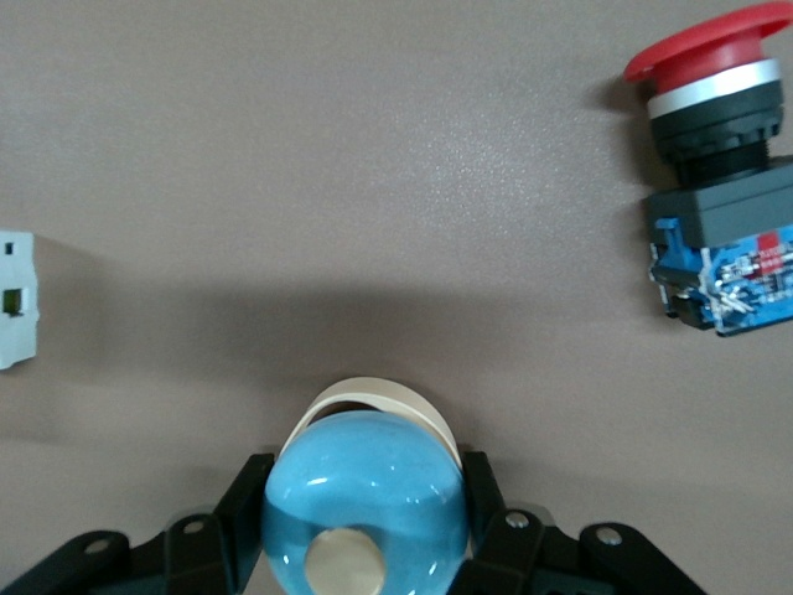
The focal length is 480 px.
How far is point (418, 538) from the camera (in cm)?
11.7
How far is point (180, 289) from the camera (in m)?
0.156
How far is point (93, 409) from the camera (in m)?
0.163
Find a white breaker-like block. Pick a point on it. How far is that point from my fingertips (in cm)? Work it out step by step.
Where the fingertips would meet: at (367, 474), depth ≈ 16.4 cm
White breaker-like block: at (17, 272), depth ≈ 15.2 cm
Forward = object depth − fingertip depth = 15.2 − 16.4 = -1.2 cm
Right of the fingertips ≈ -11.2 cm
Down from the fingertips ≈ -6.9 cm
Distance = √(forward² + right² + down²) = √((-1.2)² + (-11.2)² + (-6.9)²) = 13.2 cm
